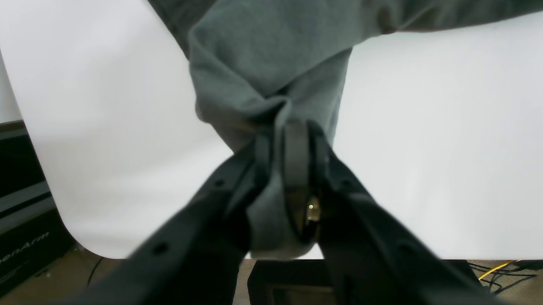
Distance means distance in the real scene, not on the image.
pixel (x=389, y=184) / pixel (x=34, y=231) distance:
111.5 cm
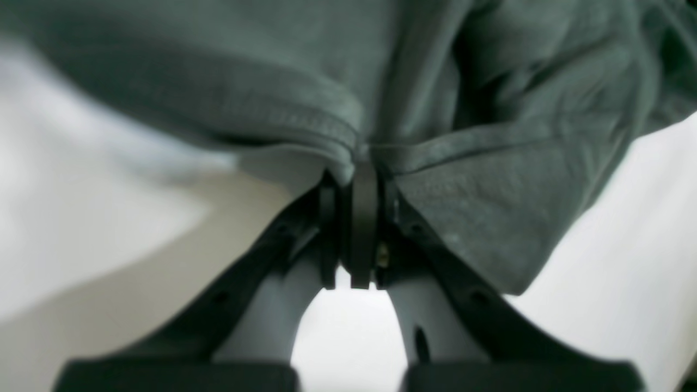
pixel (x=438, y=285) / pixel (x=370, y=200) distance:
3.5 cm
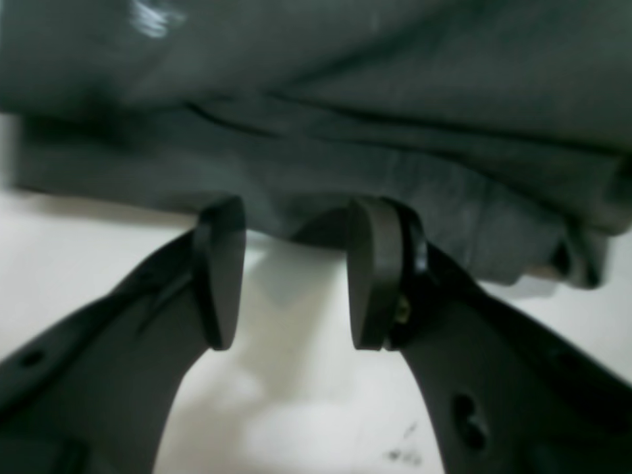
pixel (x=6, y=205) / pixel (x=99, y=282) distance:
4.5 cm
